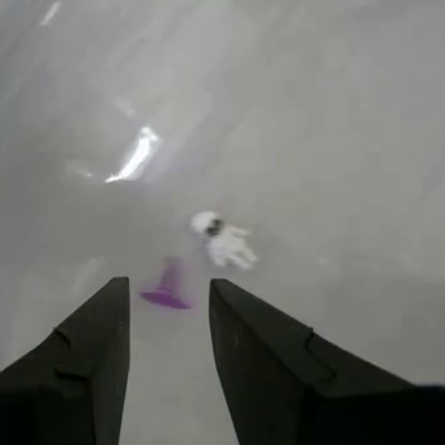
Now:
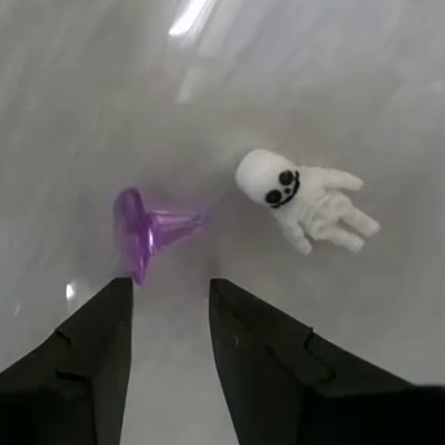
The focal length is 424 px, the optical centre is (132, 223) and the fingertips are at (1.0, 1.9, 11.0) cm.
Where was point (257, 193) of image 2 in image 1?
[202, 229]
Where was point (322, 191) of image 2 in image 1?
[231, 234]
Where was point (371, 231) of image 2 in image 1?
[253, 260]
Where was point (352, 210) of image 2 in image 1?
[245, 247]
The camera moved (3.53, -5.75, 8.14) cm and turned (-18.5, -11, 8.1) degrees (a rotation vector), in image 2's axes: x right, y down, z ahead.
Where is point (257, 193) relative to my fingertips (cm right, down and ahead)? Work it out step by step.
Same point in image 1: (202, 229)
Lens distortion: small
With the camera's turn undone = (202, 229) rotated by (18.5, 11, -8.1) degrees = (286, 67)
Shift in y = 67 - 193 = -126 px
Pixels from centre = 67 - 223 = -156 px
Depth = (focal length × move down - pixels from centre × move ahead) / shift = (424 × (-5.75) - (-156) × 8.14) / (-126) = (-2438 - (-1269.84)) / (-126) = -1168.16 / (-126) = 9.3 cm
Right of the camera = (x - centre x) × depth / focal length = (257 - 132) × 9.3 / 424 = 2.7 cm
Down from the camera = (y - centre y) × depth / focal length = (193 - 223) × 9.3 / 424 = -0.7 cm
From the fingertips = (right, down, depth) - fingertips = (2.7, -0.7, 9.3) - (1.0, 1.9, 11.0) = (1.7, -2.6, -1.7) cm
Would closing now pinch that exact spot? no
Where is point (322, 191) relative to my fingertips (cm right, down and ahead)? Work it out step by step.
Same point in image 1: (231, 234)
Lens distortion: small
With the camera's turn undone = (231, 234) rotated by (18.5, 11, -8.1) degrees = (321, 66)
Shift in y = 66 - 191 = -125 px
Pixels from centre = 66 - 223 = -157 px
Depth = (focal length × move down - pixels from centre × move ahead) / shift = (424 × (-5.75) - (-157) × 8.14) / (-125) = (-2438 - (-1277.98)) / (-125) = -1160.02 / (-125) = 9.3 cm
Right of the camera = (x - centre x) × depth / focal length = (322 - 132) × 9.3 / 424 = 4.2 cm
Down from the camera = (y - centre y) × depth / focal length = (191 - 223) × 9.3 / 424 = -0.7 cm
From the fingertips = (right, down, depth) - fingertips = (4.2, -0.7, 9.3) - (1.0, 1.9, 11.0) = (3.2, -2.6, -1.7) cm
Would closing now pinch that exact spot? no
